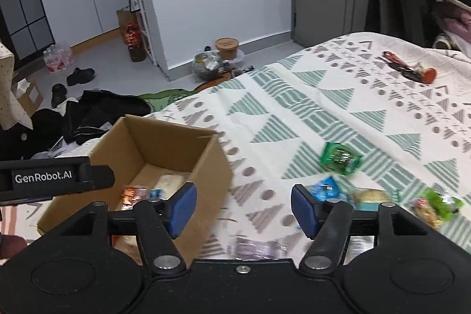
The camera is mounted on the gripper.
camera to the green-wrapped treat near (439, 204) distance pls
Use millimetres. 247
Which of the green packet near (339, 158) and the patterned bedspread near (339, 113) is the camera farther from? patterned bedspread
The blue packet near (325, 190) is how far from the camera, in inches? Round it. 12
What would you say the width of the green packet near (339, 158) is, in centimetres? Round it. 4
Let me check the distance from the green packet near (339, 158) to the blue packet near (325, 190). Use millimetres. 58
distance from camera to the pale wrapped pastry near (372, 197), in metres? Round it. 0.28
